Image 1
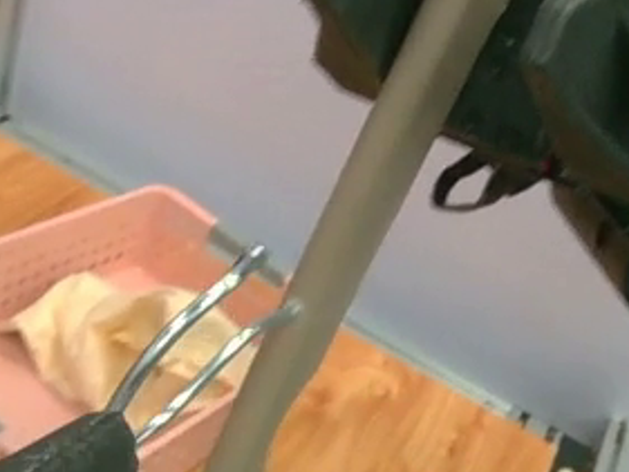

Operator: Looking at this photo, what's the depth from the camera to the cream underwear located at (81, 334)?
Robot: 71.5 cm
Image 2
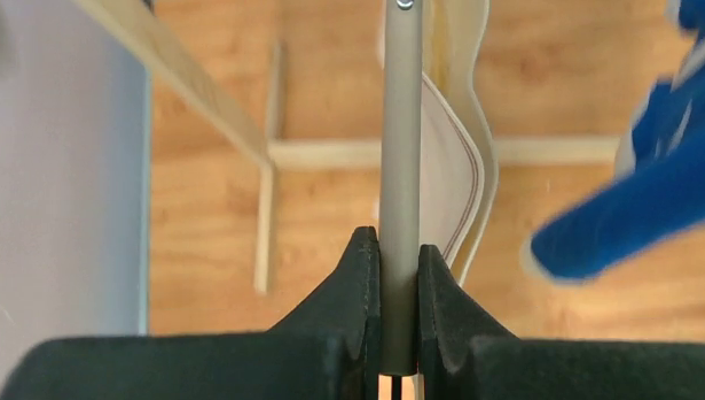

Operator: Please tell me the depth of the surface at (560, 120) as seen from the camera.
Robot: 51.0 cm
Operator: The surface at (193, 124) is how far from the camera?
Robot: 57.1 cm
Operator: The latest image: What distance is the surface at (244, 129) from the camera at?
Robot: 44.5 cm
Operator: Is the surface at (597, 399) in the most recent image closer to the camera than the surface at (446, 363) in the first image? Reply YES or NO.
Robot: YES
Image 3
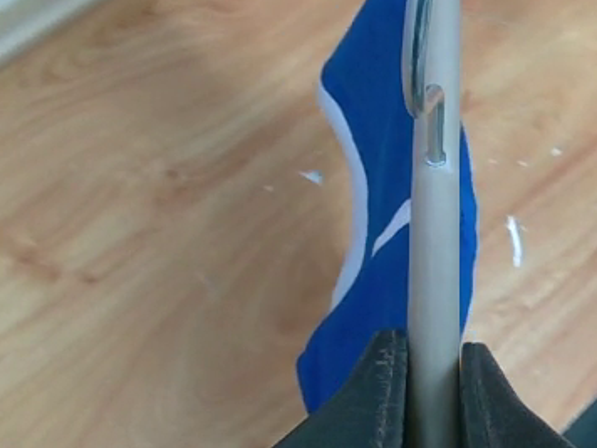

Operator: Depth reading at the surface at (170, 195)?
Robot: 46.2 cm
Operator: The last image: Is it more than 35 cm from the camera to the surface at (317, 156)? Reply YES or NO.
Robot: YES
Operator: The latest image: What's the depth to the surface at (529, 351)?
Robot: 44.1 cm
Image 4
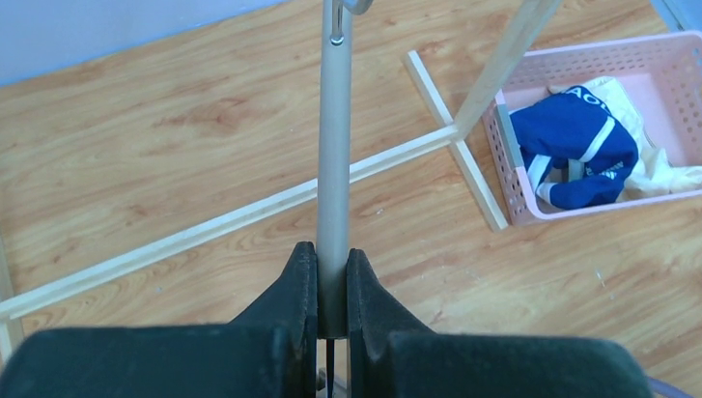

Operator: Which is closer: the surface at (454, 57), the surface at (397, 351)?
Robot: The surface at (397, 351)
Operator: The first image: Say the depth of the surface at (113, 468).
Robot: 13.9 cm
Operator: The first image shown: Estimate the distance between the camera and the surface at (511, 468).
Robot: 81.8 cm
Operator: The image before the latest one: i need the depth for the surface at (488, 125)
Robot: 48.0 cm
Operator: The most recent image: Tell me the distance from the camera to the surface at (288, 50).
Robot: 59.9 cm
